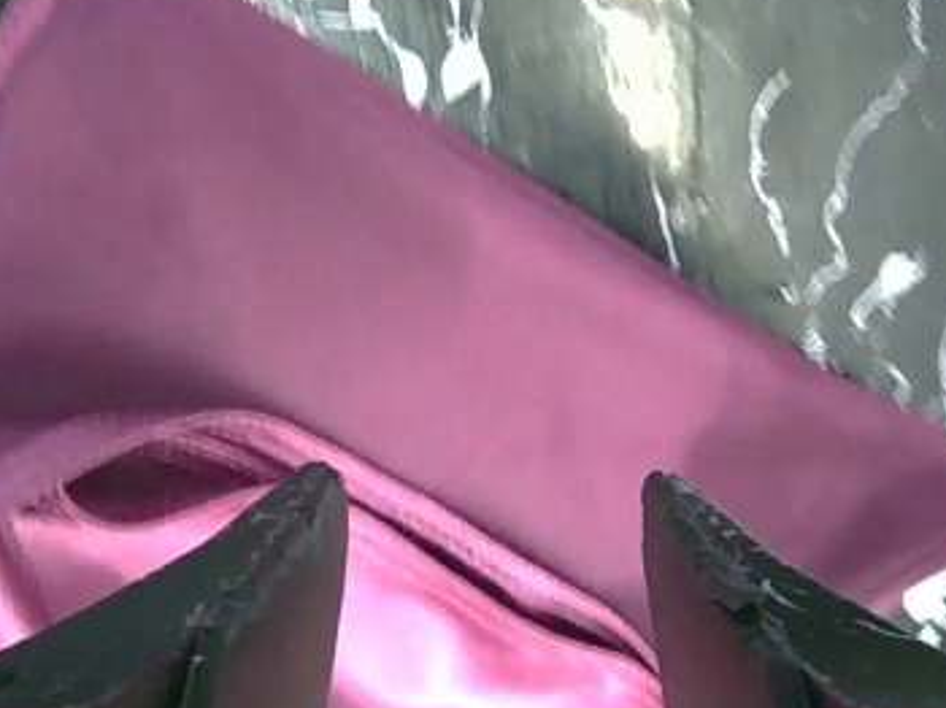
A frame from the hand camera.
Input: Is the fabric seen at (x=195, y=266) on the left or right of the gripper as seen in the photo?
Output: left
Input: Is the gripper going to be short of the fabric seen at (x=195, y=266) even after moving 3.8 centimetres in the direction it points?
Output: Yes
